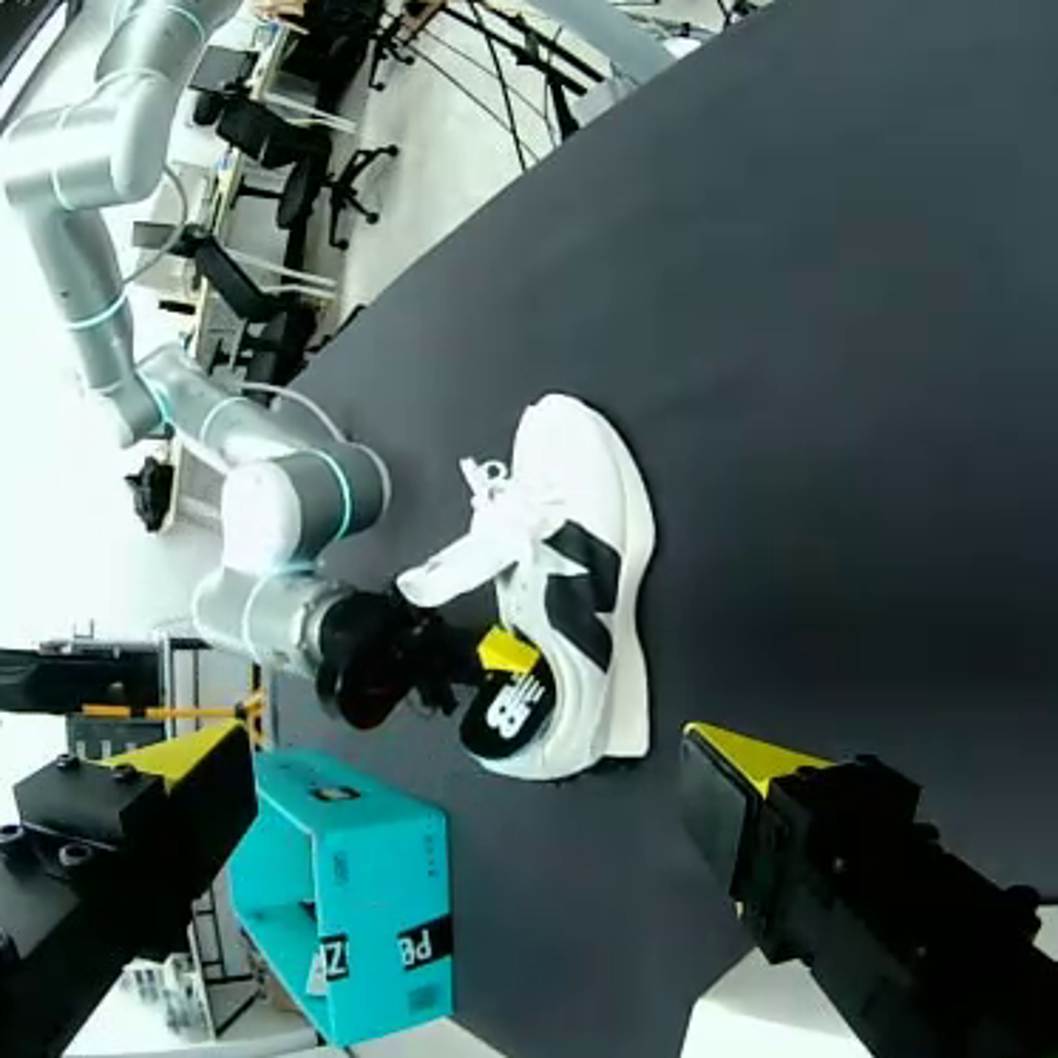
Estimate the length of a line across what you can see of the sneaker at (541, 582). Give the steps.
True span ≈ 23.4 cm
Edge pixels: (491, 463), (614, 756)
Span in pixels = √((614 − 491)² + (756 − 463)²) = 318 px
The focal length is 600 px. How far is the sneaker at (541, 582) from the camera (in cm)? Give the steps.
Depth = focal length × true span ÷ span in pixels = 600 × 23.4 ÷ 318 = 44.2 cm
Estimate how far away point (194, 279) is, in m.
3.072
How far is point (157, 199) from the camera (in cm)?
326.9
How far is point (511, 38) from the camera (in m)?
2.013
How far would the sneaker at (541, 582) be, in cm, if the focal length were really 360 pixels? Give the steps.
Depth = focal length × true span ÷ span in pixels = 360 × 23.4 ÷ 318 = 26.5 cm
